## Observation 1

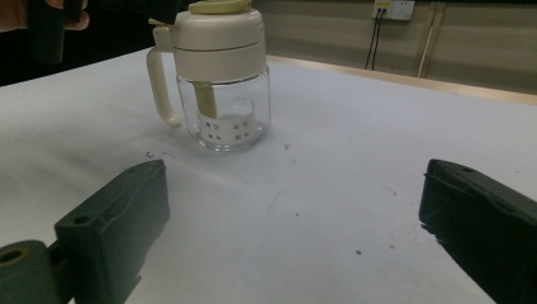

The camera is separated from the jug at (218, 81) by 21cm.
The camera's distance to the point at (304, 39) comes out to 153cm.
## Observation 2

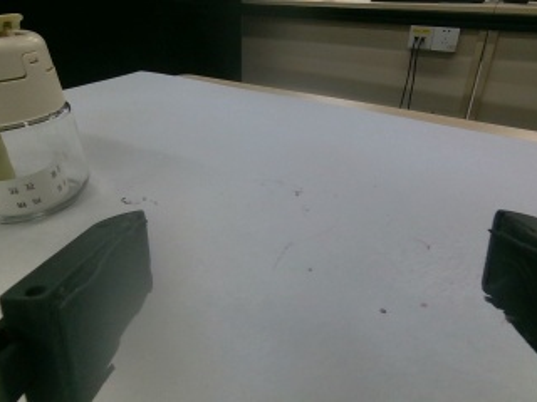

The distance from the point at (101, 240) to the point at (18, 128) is 21cm.
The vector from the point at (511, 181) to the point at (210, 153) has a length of 26cm.
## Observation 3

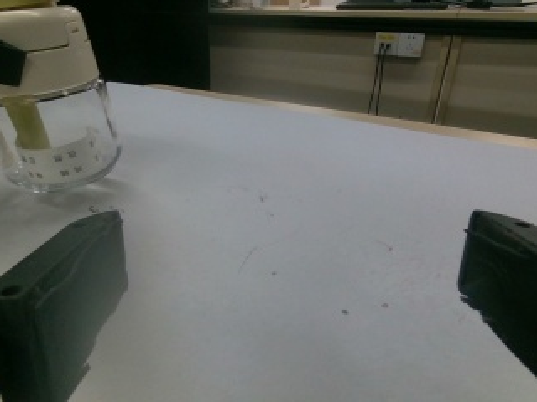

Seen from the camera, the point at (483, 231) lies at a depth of 8cm.
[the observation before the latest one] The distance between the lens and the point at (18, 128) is 23cm.
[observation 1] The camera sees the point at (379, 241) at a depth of 17cm.
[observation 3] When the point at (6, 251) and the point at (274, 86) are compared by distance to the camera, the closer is the point at (6, 251).
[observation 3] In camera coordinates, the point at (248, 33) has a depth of 158cm.
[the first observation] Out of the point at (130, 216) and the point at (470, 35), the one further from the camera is the point at (470, 35).
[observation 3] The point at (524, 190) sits 30cm from the camera.
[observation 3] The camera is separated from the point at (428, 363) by 16cm.
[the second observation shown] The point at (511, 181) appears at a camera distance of 29cm.
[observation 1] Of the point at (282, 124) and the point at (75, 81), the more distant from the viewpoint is the point at (75, 81).
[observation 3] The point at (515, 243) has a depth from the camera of 7cm.
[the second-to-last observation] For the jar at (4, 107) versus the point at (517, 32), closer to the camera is the jar at (4, 107).
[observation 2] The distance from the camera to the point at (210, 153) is 35cm.
